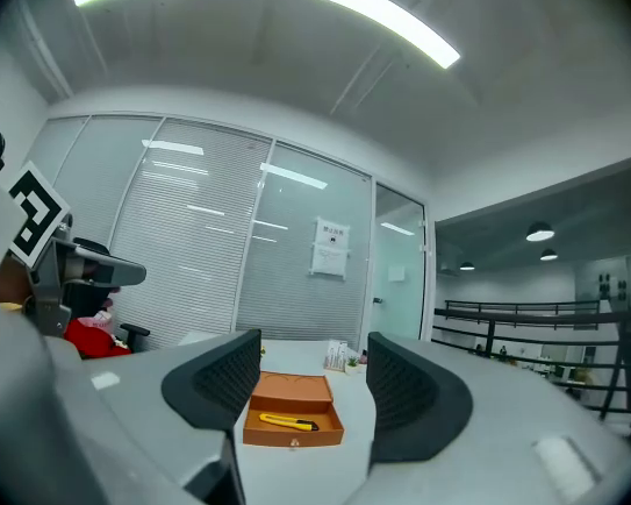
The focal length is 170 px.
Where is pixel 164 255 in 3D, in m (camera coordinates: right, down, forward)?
(-1.050, 0.023, 1.005)

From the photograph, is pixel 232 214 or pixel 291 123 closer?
pixel 232 214

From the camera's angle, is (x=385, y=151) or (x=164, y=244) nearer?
(x=164, y=244)

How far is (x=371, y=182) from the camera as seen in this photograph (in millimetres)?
1679

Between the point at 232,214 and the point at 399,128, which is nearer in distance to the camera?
the point at 232,214

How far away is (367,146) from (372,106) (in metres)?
0.585

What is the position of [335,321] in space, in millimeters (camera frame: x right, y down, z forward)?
(161, 568, 1386)

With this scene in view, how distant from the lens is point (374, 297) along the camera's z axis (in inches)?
62.32

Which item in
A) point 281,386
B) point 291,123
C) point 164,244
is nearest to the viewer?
point 281,386

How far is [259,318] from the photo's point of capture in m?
1.195

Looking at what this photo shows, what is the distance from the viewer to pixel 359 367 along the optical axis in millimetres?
703

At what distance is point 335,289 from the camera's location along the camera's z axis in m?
1.418

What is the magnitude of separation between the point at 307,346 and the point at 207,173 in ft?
4.682

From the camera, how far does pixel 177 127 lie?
1.089 m

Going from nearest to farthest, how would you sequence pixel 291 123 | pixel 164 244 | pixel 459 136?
pixel 164 244
pixel 291 123
pixel 459 136

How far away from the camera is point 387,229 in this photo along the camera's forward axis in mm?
1742

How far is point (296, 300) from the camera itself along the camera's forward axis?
1302 millimetres

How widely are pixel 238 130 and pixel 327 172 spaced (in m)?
0.870

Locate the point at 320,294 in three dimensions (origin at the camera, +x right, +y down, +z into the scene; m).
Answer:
(0.036, 0.336, 1.370)

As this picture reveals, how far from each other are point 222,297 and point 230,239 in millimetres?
413

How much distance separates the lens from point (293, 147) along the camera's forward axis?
1.426m

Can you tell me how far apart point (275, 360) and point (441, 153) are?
116.52 inches

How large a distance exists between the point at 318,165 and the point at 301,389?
5.246 feet
